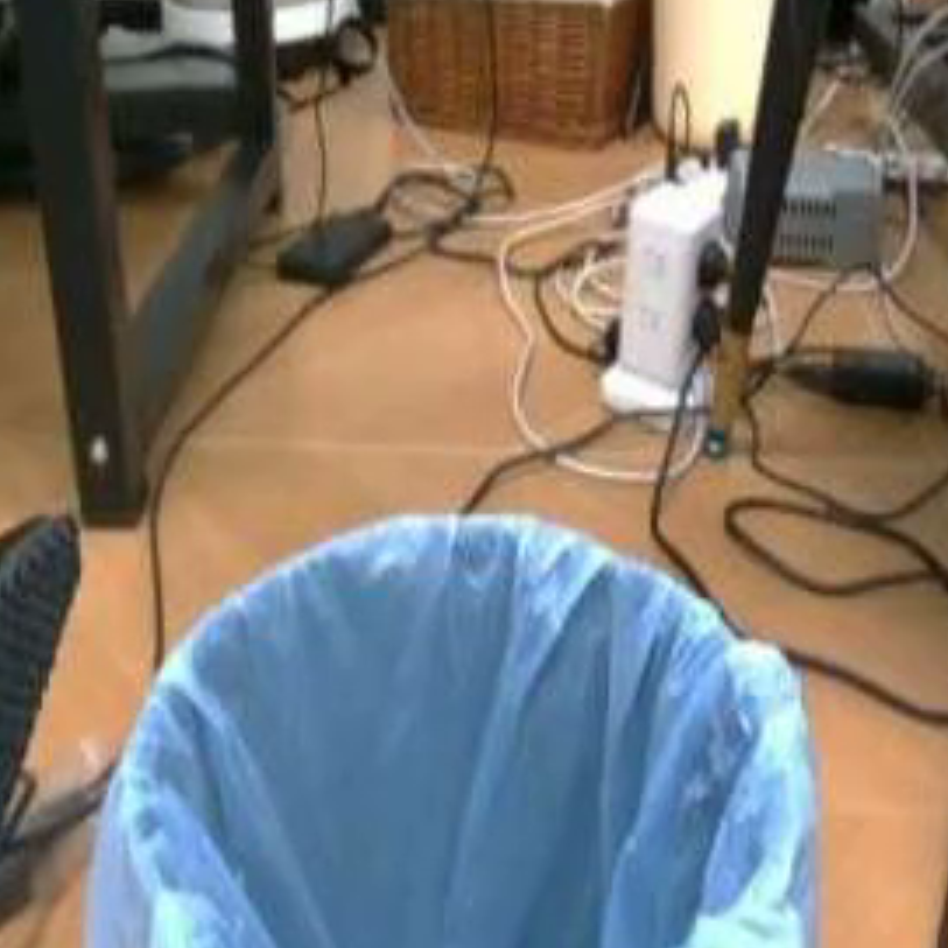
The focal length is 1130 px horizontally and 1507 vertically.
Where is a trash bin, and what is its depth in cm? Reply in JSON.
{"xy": [456, 928], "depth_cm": 52.8}
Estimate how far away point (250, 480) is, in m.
1.05
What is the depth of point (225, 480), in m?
1.05
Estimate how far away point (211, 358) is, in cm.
125.1
